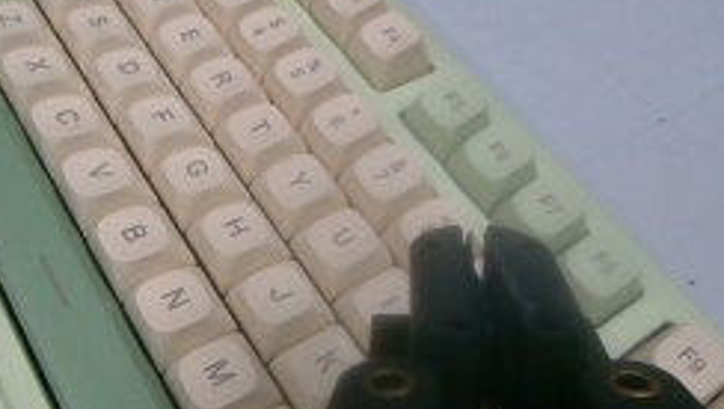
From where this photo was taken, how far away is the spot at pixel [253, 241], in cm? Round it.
14 cm.
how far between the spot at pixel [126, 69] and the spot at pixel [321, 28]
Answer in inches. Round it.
2 in.
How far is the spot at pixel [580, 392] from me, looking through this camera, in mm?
70 mm.
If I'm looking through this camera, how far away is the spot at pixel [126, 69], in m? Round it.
0.17 m.
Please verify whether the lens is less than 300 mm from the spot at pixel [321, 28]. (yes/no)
Yes.
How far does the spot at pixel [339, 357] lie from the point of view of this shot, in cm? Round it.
13 cm.
